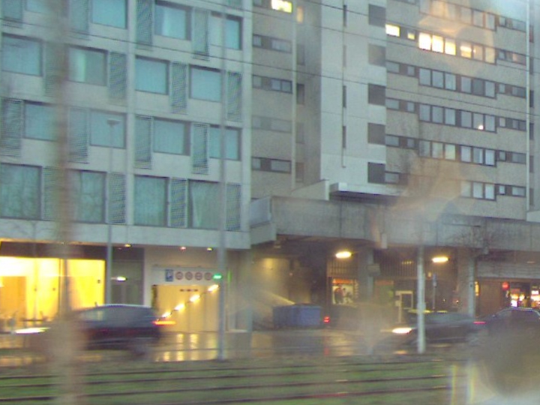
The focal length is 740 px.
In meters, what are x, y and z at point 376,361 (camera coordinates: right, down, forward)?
(2.08, 3.01, 14.24)

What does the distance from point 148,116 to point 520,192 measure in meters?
35.8

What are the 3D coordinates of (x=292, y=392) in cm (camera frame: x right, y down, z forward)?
(30, 242, 971)

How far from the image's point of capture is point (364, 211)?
129 feet

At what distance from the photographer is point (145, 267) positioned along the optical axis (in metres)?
39.6

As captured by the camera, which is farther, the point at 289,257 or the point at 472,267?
the point at 289,257

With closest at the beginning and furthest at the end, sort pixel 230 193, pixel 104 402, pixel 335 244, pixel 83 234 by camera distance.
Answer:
pixel 104 402 → pixel 83 234 → pixel 230 193 → pixel 335 244

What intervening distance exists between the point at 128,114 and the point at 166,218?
510 cm

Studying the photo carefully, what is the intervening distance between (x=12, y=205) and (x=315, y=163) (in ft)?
85.4

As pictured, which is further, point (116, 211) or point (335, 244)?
point (335, 244)

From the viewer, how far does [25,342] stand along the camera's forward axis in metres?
29.0

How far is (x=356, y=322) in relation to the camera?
4266 centimetres

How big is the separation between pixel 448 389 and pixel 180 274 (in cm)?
3177

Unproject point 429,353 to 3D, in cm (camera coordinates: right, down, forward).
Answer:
(362, 330, 1633)

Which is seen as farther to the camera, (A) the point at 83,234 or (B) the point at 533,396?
(A) the point at 83,234

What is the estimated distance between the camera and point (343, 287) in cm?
4775

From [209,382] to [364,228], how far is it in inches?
1132

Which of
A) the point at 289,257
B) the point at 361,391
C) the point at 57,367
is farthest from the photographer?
the point at 289,257

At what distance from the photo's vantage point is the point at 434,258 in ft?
166

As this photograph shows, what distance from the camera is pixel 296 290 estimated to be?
51.0m

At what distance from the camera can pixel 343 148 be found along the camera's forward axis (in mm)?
52589

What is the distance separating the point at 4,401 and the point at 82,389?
1108 millimetres

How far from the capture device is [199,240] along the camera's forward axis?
4096 centimetres
